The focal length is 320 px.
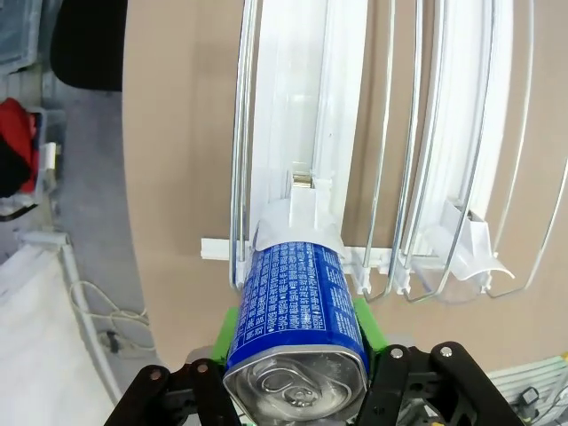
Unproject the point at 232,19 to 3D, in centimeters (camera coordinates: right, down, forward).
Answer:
(-3.3, -12.6, 17.6)

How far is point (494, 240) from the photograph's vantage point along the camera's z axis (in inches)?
9.28

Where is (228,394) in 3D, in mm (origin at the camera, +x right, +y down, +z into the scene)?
(-17, 52, 85)

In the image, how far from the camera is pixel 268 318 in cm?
10.2

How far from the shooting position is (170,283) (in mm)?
251

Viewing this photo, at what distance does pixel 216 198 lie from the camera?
22.2cm

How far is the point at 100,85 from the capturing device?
636 mm

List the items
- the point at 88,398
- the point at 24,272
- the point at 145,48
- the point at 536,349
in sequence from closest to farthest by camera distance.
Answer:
the point at 145,48 < the point at 536,349 < the point at 24,272 < the point at 88,398

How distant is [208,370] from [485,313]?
287 mm

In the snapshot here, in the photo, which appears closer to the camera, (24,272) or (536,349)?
(536,349)

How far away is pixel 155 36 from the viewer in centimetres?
17.9

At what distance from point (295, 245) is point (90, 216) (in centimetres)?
132.6

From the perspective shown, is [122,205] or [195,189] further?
[122,205]

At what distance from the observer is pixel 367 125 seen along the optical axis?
0.200 m

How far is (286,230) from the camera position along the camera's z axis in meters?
0.166

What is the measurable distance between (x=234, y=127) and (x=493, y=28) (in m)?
0.199

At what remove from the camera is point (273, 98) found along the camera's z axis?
190 millimetres

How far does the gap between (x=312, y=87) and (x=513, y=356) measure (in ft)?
1.243

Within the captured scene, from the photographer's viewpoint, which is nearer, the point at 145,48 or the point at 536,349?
the point at 145,48

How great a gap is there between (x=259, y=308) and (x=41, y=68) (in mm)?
1460

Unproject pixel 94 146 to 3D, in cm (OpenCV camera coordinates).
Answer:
(-74.2, -27.8, 108.7)

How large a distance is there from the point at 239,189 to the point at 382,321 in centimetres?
16.9

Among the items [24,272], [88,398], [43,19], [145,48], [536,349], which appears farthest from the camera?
[88,398]
